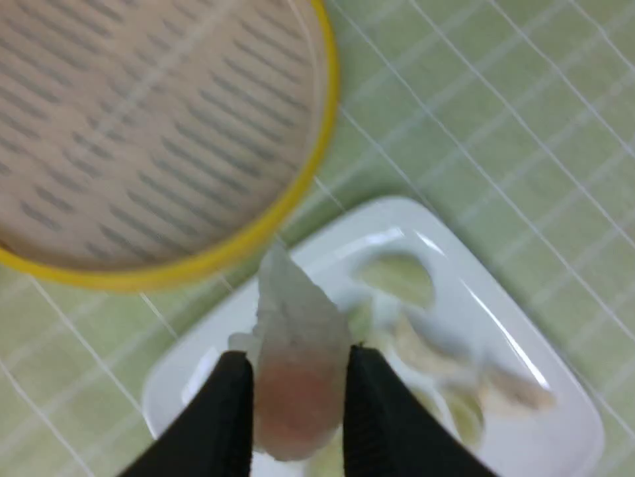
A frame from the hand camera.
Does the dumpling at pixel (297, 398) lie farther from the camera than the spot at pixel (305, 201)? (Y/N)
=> N.
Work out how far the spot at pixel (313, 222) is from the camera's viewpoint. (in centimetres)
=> 41.8 centimetres.
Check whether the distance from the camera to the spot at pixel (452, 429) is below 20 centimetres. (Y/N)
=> N.
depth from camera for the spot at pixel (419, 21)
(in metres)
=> 0.453 metres.
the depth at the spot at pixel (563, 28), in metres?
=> 0.464 metres.
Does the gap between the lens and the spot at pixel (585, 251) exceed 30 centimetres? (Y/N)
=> Y.
